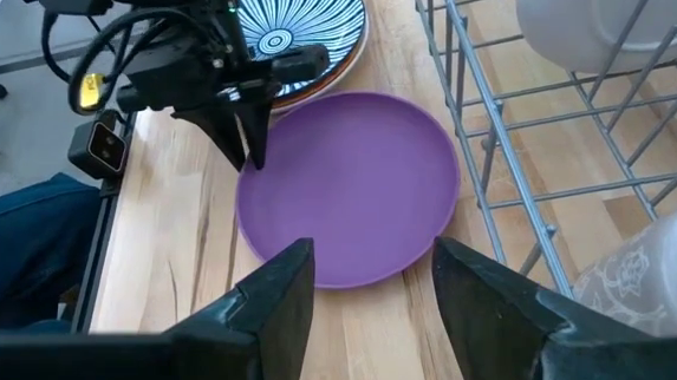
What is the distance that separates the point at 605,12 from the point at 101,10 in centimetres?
30.6

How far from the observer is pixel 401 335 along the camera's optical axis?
28.1 cm

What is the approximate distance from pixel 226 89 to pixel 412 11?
0.278 metres

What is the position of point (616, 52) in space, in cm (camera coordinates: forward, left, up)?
(25.3, -18.7, 9.3)

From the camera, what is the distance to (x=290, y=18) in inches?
18.07

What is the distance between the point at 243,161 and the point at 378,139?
0.415 ft

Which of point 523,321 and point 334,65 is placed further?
point 334,65

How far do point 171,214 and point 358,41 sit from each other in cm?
25.7

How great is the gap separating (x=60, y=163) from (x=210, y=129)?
5.366 ft

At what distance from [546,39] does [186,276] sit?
0.342 m

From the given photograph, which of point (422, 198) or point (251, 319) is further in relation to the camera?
point (422, 198)

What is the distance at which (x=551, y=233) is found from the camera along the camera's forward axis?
0.456ft

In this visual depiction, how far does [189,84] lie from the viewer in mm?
265

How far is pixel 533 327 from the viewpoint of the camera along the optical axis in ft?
0.194

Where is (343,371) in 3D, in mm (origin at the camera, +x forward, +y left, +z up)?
(277, -3, -132)

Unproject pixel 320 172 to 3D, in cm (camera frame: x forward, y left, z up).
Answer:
(35.8, 1.7, 1.6)

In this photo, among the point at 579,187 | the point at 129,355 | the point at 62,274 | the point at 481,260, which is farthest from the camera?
the point at 62,274

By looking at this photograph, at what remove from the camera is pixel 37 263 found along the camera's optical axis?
0.616 m

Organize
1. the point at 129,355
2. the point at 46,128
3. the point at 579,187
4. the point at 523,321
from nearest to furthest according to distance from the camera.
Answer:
1. the point at 129,355
2. the point at 523,321
3. the point at 579,187
4. the point at 46,128

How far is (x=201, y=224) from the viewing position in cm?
36.8

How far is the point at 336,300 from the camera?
11.99 inches

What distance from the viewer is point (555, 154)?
1.078 feet

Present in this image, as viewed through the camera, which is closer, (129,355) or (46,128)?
(129,355)
